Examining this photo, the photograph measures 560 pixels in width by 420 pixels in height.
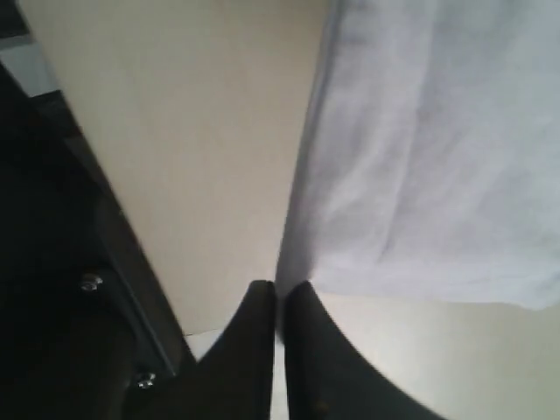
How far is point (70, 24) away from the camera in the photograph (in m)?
0.175

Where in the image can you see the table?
(201,132)

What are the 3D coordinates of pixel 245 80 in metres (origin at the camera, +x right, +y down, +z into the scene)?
(-0.015, -0.050, 0.191)

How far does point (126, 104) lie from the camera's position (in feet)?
0.631

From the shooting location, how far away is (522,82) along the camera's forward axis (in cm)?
18.4

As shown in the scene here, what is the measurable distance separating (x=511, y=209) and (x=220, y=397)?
0.190 meters

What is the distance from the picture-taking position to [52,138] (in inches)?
7.80

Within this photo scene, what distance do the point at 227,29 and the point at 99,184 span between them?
0.315ft

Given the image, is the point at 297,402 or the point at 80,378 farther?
the point at 80,378

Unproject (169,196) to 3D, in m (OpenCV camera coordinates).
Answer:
(-0.055, 0.001, 0.216)

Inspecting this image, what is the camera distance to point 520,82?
7.24 inches

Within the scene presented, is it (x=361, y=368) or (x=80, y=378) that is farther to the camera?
(x=80, y=378)

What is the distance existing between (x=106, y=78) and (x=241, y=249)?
10.8 centimetres

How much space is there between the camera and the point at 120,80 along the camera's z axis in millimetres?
187

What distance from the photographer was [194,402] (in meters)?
0.064

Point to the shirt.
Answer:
[438, 157]

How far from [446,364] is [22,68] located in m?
0.293

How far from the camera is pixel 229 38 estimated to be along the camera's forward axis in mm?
182

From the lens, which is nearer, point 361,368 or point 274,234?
point 361,368
